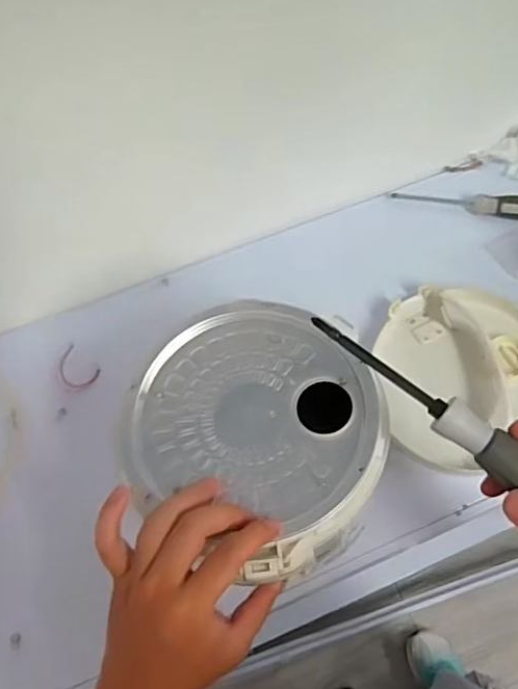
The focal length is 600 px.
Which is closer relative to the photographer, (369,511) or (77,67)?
(369,511)

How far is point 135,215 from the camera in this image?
34.73 inches

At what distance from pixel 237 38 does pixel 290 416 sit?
1.863 feet

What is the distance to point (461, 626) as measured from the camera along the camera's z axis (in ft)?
4.140

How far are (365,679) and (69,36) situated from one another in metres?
1.350

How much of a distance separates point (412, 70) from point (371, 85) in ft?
0.178

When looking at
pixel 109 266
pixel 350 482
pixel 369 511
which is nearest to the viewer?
pixel 350 482

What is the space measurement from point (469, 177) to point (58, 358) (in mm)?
550

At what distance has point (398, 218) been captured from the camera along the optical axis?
30.48 inches

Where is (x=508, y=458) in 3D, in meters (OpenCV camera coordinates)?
(0.146, 0.067, 0.331)

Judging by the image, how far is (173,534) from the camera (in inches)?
14.68

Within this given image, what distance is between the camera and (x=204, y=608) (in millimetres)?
359

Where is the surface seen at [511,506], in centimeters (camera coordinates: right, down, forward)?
(14.4, 9.3, 32.0)

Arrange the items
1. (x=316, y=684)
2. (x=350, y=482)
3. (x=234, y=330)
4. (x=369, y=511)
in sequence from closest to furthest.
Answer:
1. (x=350, y=482)
2. (x=234, y=330)
3. (x=369, y=511)
4. (x=316, y=684)

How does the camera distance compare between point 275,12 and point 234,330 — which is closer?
point 234,330

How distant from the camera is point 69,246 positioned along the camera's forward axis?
87.2 cm

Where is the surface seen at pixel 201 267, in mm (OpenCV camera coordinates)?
(-71, -97, 810)

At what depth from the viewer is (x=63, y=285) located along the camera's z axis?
89.1cm

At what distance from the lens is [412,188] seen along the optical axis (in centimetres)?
79.0

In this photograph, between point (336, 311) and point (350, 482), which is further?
point (336, 311)

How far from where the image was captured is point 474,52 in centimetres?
74.3

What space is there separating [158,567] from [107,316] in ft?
1.353

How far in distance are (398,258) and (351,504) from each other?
0.454 metres
